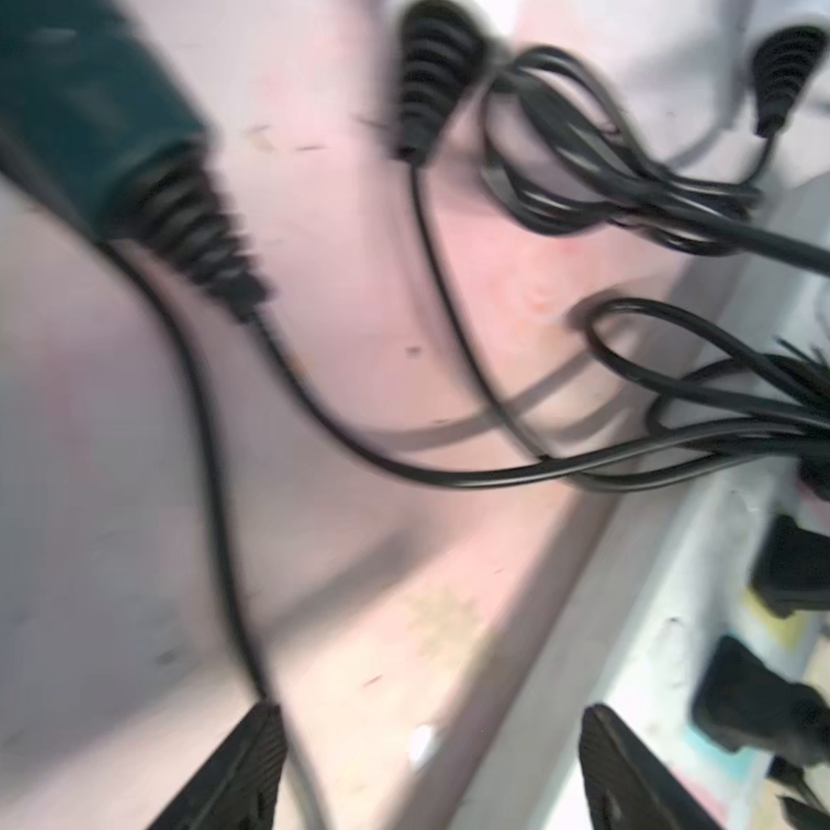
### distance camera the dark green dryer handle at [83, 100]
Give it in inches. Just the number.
3.0

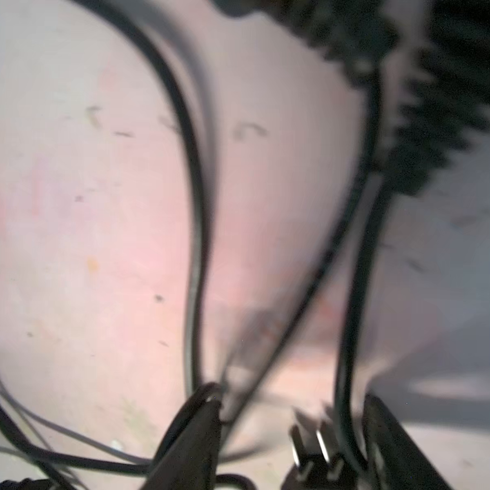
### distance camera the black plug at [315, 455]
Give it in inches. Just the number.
4.2

